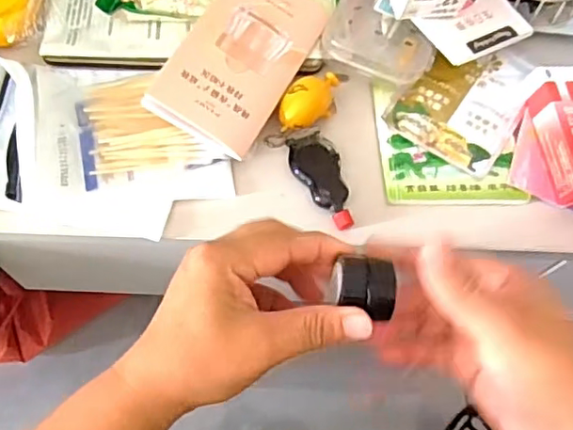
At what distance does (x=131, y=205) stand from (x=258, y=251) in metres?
0.171

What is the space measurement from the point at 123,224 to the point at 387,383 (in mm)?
498

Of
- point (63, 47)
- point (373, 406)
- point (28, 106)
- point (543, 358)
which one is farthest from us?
point (373, 406)

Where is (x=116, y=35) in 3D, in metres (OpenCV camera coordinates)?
(-0.150, -0.157, 0.480)

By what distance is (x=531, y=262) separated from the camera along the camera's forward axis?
0.504 metres

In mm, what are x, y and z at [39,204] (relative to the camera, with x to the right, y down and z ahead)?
(-183, -8, 399)

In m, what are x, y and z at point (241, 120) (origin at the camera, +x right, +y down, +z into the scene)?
(-0.037, -0.072, 0.432)

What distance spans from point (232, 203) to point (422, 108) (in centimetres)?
17.1

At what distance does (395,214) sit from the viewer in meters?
0.446

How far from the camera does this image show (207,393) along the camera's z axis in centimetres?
27.3

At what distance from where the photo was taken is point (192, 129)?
16.66 inches

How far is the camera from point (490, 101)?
488 mm

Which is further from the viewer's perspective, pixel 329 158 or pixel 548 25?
pixel 548 25

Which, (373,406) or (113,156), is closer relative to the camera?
(113,156)

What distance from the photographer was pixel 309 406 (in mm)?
784

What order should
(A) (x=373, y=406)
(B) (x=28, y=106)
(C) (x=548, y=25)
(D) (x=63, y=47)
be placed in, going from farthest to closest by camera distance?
1. (A) (x=373, y=406)
2. (C) (x=548, y=25)
3. (D) (x=63, y=47)
4. (B) (x=28, y=106)

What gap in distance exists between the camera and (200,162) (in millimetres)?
441

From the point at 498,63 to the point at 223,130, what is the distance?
0.242 m

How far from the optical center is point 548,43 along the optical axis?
0.530 metres

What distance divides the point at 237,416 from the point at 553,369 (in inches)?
22.56

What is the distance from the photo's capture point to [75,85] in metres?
0.467

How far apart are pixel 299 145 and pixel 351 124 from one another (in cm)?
5.2

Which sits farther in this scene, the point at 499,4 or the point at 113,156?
the point at 499,4
